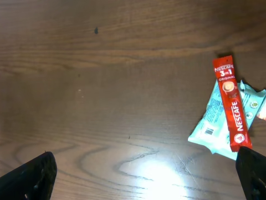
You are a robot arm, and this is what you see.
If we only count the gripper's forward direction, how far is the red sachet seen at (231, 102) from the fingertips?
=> 18.9cm
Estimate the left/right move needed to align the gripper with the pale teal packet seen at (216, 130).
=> right 12.4cm
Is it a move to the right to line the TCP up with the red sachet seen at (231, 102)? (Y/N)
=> Y
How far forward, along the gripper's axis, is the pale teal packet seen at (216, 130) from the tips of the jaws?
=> 18.2cm
